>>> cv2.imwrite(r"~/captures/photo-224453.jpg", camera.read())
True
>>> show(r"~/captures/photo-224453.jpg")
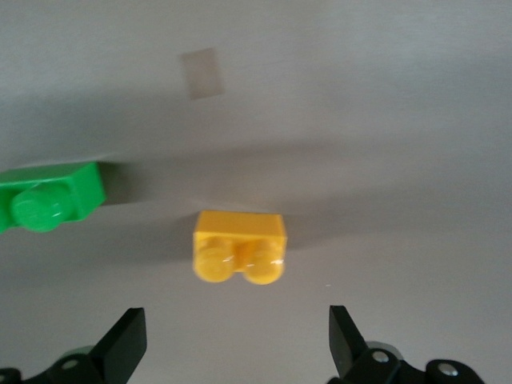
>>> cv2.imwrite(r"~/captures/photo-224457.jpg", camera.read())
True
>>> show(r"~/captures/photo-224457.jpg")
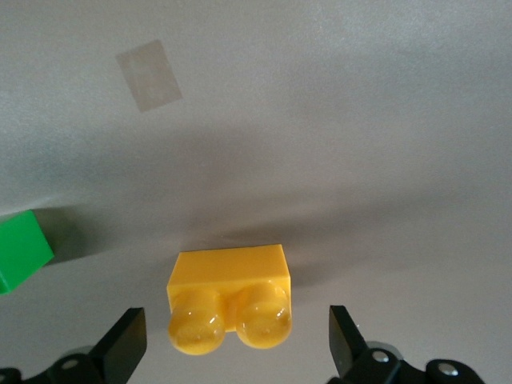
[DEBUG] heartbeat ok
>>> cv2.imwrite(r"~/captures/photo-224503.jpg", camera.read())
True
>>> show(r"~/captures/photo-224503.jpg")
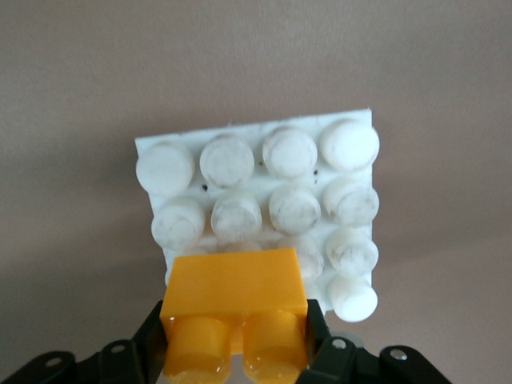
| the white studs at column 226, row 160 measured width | 26 mm |
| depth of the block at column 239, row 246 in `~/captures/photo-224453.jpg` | 216 mm |
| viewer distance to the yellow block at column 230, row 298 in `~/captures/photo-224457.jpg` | 157 mm |
